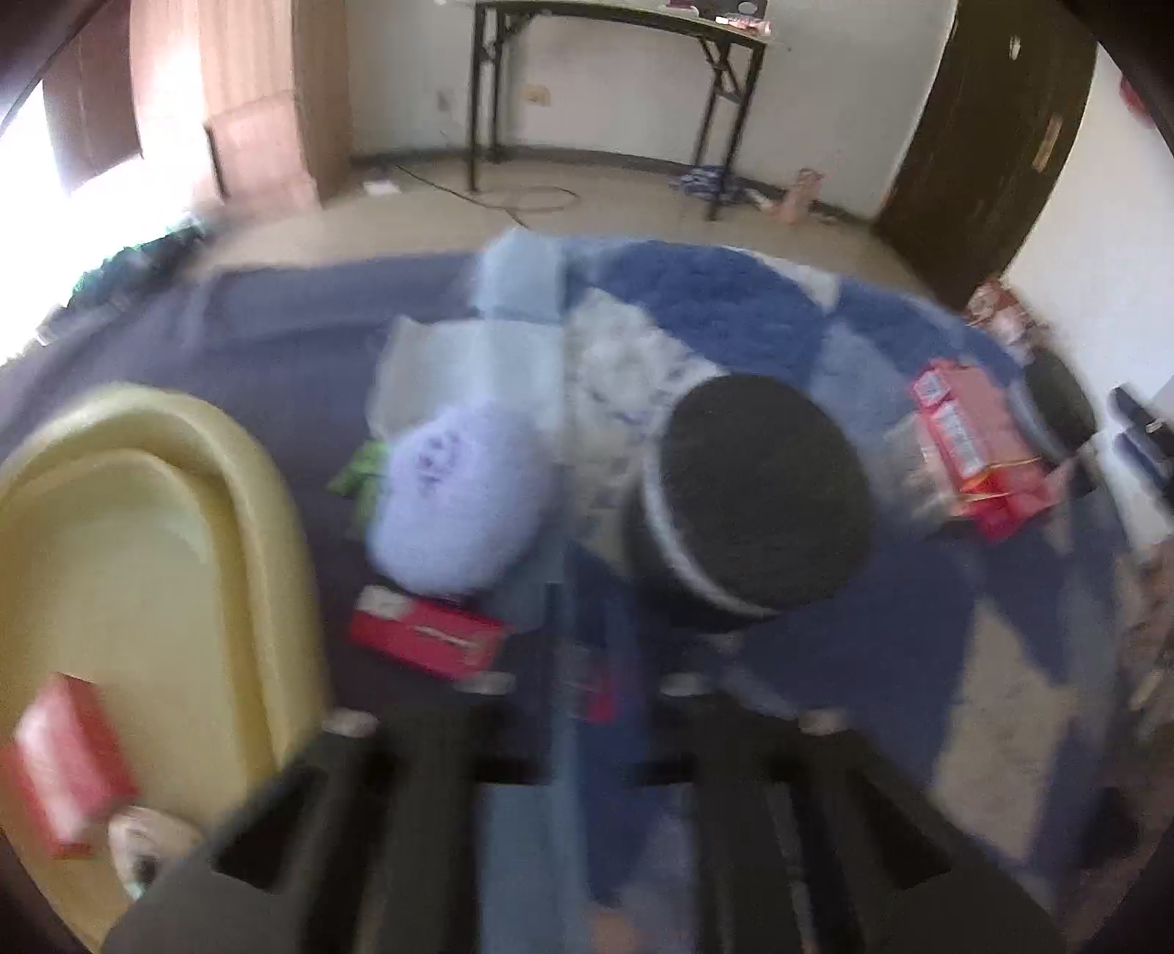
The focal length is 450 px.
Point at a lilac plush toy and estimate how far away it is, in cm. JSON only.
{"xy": [464, 498], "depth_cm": 10.8}
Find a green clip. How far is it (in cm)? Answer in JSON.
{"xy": [359, 471], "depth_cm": 13.6}
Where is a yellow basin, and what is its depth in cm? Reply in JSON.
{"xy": [244, 528], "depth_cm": 9.6}
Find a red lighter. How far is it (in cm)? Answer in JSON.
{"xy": [428, 636], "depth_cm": 10.8}
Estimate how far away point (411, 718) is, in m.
0.071
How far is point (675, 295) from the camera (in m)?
0.188
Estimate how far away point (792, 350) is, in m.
0.185
